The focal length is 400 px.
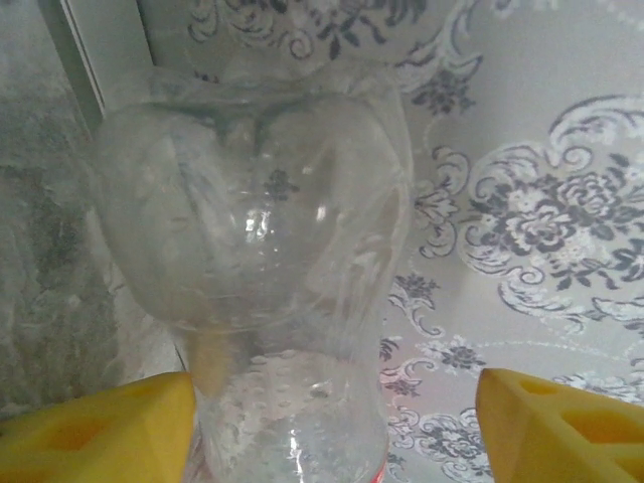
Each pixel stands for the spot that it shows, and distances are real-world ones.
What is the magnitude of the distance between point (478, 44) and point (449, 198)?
1.43 inches

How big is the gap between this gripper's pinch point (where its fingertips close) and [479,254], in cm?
5.3

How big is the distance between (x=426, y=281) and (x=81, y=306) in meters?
0.089

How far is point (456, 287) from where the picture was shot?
0.117m

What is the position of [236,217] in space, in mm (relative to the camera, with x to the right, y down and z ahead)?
(-16, -4, 69)

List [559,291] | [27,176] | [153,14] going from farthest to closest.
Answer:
[559,291] > [153,14] > [27,176]

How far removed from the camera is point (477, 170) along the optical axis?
0.310 feet

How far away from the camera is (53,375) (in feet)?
0.241

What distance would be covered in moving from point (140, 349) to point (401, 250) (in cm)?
7.3

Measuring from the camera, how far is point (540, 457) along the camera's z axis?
0.065 m

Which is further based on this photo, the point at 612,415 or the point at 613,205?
the point at 613,205

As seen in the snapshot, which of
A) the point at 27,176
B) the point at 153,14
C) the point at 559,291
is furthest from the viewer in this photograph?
the point at 559,291

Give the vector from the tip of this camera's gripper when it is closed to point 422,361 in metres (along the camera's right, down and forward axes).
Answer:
(0.033, 0.008, 0.049)

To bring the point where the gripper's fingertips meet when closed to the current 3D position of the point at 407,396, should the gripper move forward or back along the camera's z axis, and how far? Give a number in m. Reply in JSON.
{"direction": "forward", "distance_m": 0.064}

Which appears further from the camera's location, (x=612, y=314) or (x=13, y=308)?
(x=612, y=314)

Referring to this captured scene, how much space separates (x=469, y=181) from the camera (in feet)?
0.317

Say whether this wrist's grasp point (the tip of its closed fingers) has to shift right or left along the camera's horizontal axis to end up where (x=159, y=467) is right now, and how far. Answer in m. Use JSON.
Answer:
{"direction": "left", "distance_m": 0.034}

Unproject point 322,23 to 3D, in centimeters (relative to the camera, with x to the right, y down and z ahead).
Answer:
(-0.1, -4.8, 8.6)

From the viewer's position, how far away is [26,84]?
2.36 inches

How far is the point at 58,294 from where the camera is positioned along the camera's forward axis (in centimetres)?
7.2

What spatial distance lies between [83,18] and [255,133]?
0.035 metres

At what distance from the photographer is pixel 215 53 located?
0.315 ft

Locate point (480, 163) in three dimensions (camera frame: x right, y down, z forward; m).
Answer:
(0.036, -0.019, 0.093)

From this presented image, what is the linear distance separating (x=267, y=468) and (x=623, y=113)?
11.6 cm

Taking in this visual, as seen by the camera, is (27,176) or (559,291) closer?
(27,176)

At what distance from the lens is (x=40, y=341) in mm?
70

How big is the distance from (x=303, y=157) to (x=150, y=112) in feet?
0.087
